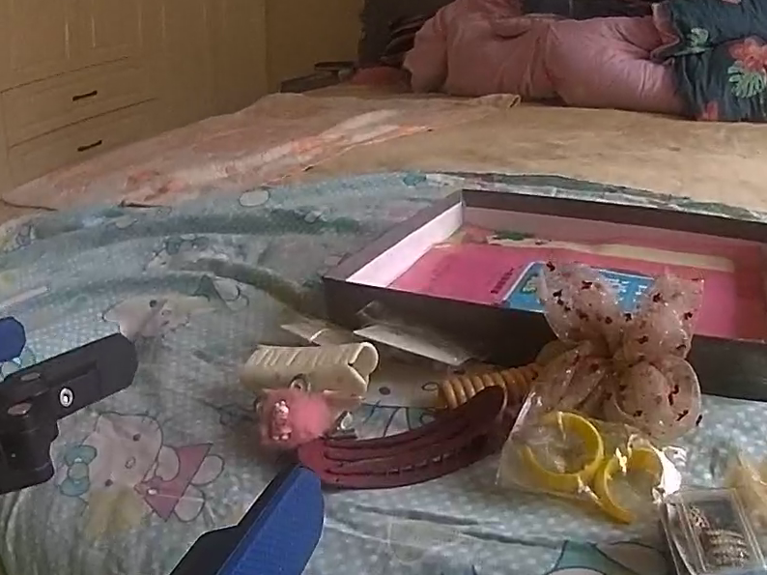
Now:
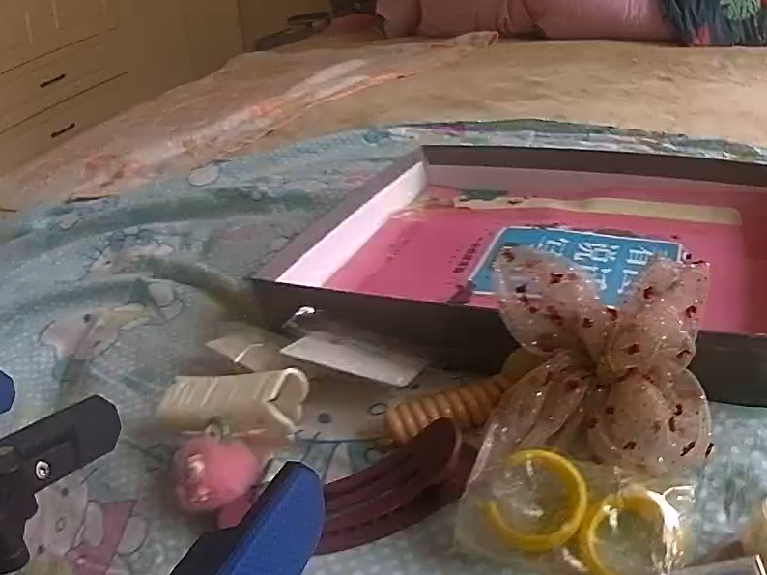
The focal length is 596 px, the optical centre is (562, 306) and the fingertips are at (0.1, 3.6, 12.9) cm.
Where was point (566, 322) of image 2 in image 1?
[591, 319]
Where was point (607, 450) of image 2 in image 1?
[619, 416]
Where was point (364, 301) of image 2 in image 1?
[425, 300]
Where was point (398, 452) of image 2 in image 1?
[449, 415]
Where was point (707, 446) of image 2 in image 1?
[697, 417]
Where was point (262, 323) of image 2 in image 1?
[325, 316]
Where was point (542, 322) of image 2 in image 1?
[573, 318]
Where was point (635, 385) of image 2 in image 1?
[643, 369]
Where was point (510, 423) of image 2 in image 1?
[544, 393]
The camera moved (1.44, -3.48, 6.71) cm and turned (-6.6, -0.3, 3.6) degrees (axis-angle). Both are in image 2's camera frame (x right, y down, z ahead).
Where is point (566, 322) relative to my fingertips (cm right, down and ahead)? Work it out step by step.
In image 1: (591, 319)
Lens distortion: small
Without the rotation = (591, 319) rotated by (6.6, 0.3, -3.6) degrees = (593, 248)
Parallax in y = 248 - 322 = -74 px
Pixels from centre = 248 - 306 = -58 px
Depth = (focal length * move down - pixels from centre * move ahead) / parallax = (596 * (-3.48) - (-58) * 6.71) / (-74) = (-2074.08 - (-389.18)) / (-74) = -1684.9 / (-74) = 22.8 cm
Right of the camera = (x - centre x) * depth / focal length = (566 - 562) * 22.8 / 596 = 0.2 cm
Down from the camera = (y - centre y) * depth / focal length = (322 - 306) * 22.8 / 596 = 0.6 cm
From the fingertips = (right, down, depth) - fingertips = (0.2, 0.6, 22.8) - (0.1, 3.6, 12.9) = (0.1, -3.0, 9.9) cm
Between the fingers? no
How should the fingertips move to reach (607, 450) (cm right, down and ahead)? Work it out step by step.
In image 1: (619, 416)
Lens distortion: small
Without the rotation = (619, 416) rotated by (6.6, 0.3, -3.6) degrees = (626, 342)
Parallax in y = 342 - 450 = -108 px
Pixels from centre = 342 - 306 = 36 px
Depth = (focal length * move down - pixels from centre * move ahead) / parallax = (596 * (-3.48) - 36 * 6.71) / (-108) = (-2074.08 - 241.56) / (-108) = -2315.64 / (-108) = 21.4 cm
Right of the camera ~ 1.7 cm
Down from the camera ~ 5.3 cm
From the fingertips = (right, down, depth) - fingertips = (1.7, 5.3, 21.4) - (0.1, 3.6, 12.9) = (1.6, 1.7, 8.5) cm
Between the fingers? no
